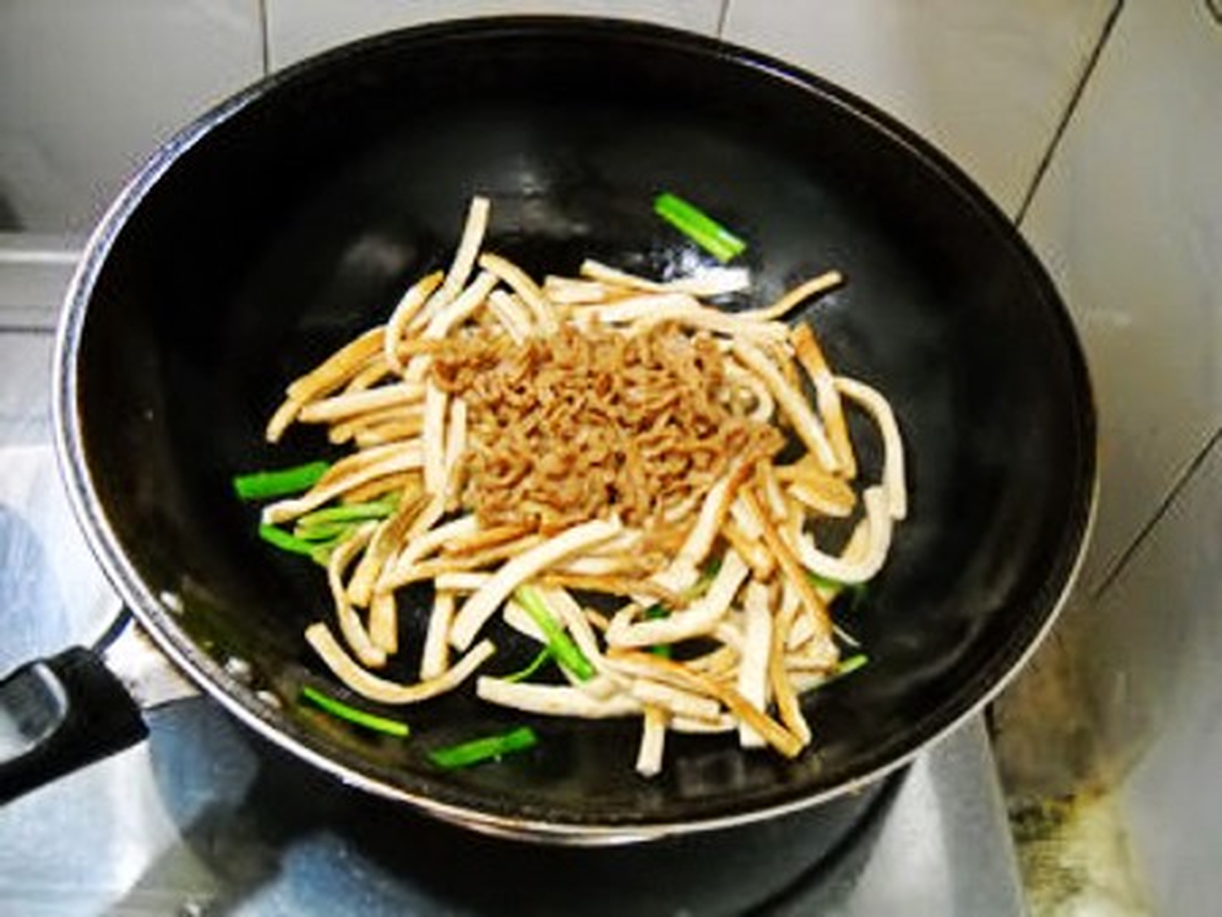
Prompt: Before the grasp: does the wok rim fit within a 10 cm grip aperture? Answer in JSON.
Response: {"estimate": false}

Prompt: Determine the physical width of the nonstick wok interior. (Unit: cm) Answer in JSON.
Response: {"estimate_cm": 32.5}

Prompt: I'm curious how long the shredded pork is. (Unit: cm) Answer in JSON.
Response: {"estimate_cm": 9.8}

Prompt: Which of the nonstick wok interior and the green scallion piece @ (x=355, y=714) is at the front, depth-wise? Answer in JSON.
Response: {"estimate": "green scallion piece"}

